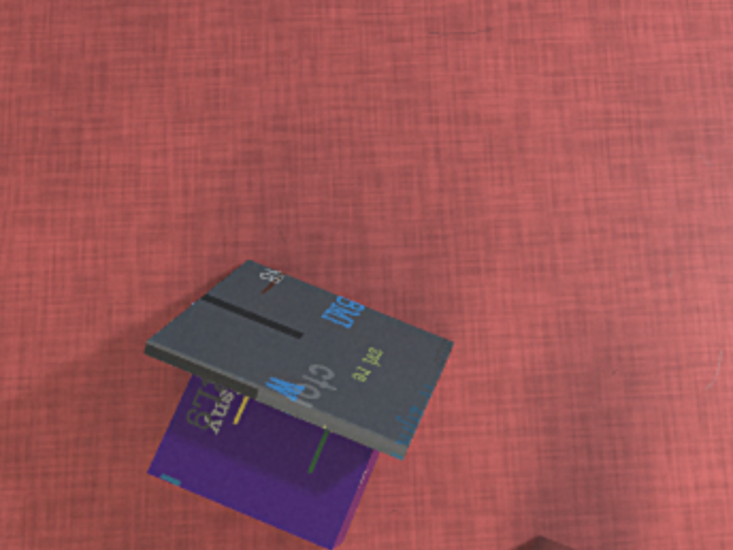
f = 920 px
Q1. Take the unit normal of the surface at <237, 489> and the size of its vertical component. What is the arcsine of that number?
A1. 90 deg

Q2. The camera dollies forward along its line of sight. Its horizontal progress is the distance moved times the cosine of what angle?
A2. 77 deg

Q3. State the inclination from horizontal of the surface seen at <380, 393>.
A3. 56 deg

